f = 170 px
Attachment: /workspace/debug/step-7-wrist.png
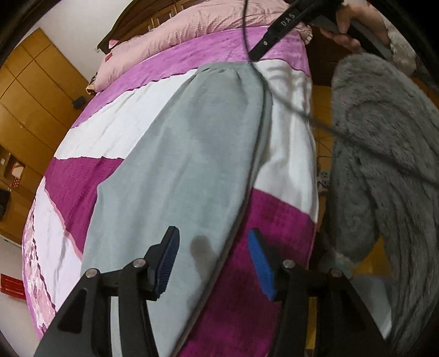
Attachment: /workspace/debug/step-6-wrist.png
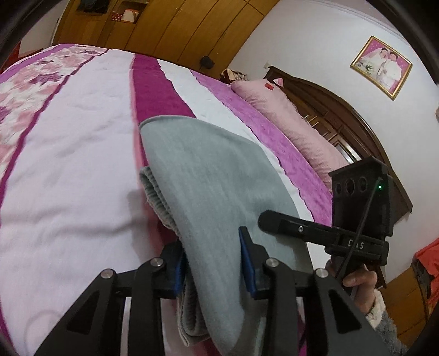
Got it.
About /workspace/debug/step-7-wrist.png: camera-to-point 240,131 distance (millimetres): 177
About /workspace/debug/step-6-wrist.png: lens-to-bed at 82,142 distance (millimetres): 190
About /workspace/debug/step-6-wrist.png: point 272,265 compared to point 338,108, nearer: point 272,265
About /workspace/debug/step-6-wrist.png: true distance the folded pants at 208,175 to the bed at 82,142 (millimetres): 215
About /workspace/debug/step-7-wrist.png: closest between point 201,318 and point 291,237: point 201,318
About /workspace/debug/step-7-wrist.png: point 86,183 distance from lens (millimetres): 289
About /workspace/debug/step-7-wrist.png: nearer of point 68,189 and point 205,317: point 205,317
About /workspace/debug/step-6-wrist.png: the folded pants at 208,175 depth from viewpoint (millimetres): 110
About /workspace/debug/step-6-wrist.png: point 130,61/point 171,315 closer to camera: point 171,315
